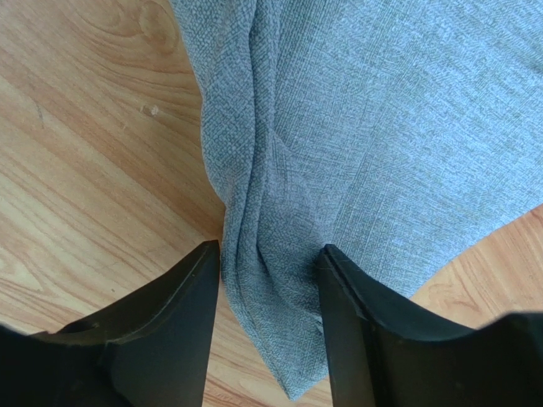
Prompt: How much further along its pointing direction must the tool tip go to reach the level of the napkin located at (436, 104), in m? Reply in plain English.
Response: Along the tool axis, the napkin located at (436, 104) sits beyond the tool tip by 0.057 metres.

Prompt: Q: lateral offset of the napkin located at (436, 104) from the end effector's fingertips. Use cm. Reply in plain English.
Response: Seen from the wrist camera, the napkin located at (436, 104) is offset from the fingertips by 7.1 centimetres right.

